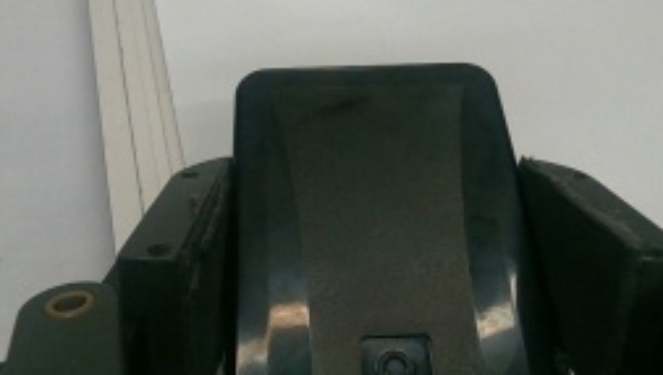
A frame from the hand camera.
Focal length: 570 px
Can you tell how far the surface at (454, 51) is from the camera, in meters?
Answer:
Maybe 0.160 meters.
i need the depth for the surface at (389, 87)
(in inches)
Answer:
Somewhere near 3.9 inches.
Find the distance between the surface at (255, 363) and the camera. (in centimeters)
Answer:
I'd say 7.5 centimeters.
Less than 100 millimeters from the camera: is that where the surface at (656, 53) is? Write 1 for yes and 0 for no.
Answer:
0
